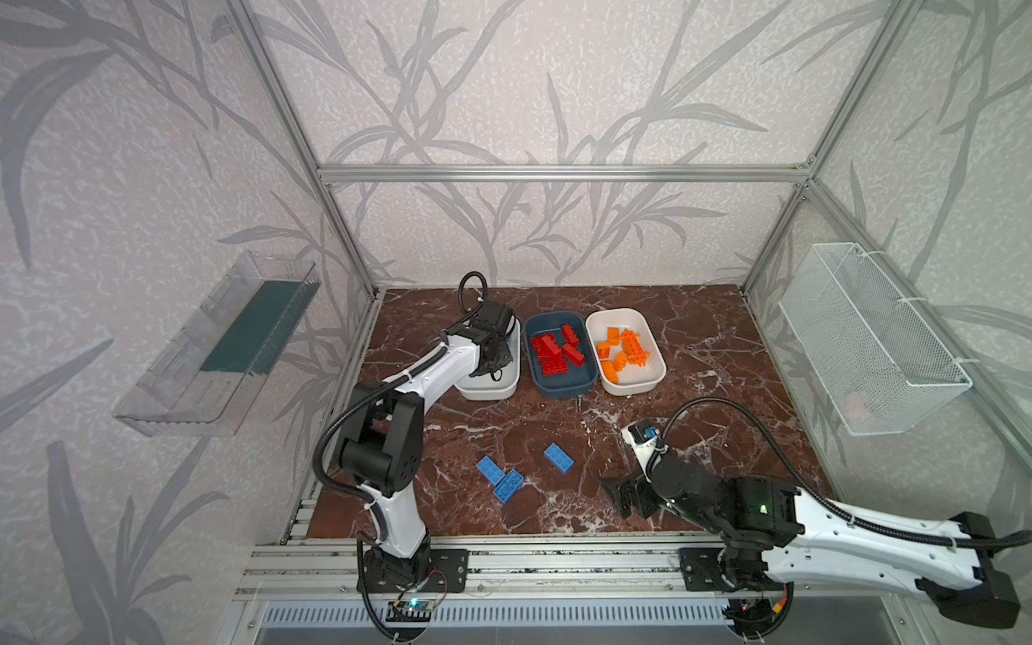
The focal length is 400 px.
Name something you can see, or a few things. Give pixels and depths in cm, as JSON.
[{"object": "orange lego chassis plate", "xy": [632, 349], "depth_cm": 103.4}, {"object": "blue brick on red", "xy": [554, 453], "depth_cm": 88.5}, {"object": "red brick", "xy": [570, 336], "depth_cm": 107.1}, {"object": "red brick right sloped", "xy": [544, 354], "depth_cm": 105.0}, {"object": "red brick", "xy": [577, 358], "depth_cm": 103.6}, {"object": "orange brick", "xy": [613, 334], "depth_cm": 109.7}]
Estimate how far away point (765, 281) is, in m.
1.192
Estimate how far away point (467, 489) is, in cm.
85.0
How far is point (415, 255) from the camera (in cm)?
117.7
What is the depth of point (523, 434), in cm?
93.2
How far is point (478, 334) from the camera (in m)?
0.690
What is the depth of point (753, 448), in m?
0.910
